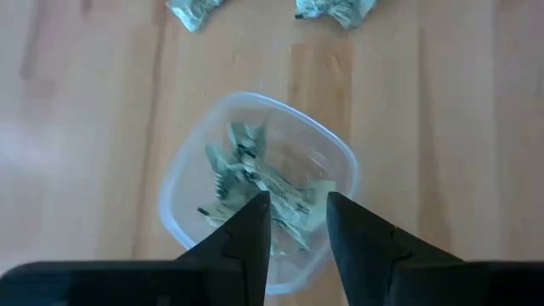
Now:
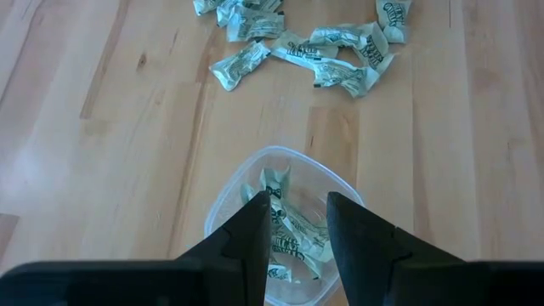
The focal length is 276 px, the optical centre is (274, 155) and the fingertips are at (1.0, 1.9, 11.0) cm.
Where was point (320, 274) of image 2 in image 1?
[306, 245]
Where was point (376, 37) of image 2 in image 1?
out of view
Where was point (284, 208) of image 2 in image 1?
[258, 170]
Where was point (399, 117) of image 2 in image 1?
[401, 51]
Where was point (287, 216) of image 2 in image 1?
[263, 179]
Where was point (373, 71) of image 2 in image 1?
out of view
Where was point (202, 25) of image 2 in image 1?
out of view
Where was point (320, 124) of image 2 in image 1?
[304, 66]
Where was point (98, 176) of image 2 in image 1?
[50, 147]
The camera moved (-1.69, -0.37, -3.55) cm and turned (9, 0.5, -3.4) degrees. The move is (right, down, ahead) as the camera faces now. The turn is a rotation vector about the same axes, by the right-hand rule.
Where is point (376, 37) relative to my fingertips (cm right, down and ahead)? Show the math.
Match in image 1: out of view, so can't triangulate
Depth: about 24.8 cm
Right of the camera: about 9.3 cm
Down from the camera: about -10.7 cm
From the fingertips = (right, down, depth) - fingertips = (9.3, -10.7, 24.8) - (1.0, 1.9, 11.0) = (8.3, -12.6, 13.8) cm
Would the fingertips close on that exact spot? no
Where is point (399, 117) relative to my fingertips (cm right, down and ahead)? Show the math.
Match in image 1: (401, 51)
Lens distortion: small, but the parallax is too slight for a reliable depth
Depth: about 23.0 cm
Right of the camera = (x - centre x) * depth / focal length = (399 - 274) * 23.0 / 276 = 10.4 cm
Down from the camera = (y - centre y) * depth / focal length = (117 - 155) * 23.0 / 276 = -3.2 cm
From the fingertips = (right, down, depth) - fingertips = (10.4, -3.2, 23.0) - (1.0, 1.9, 11.0) = (9.4, -5.1, 12.0) cm
Would the fingertips close on that exact spot? no
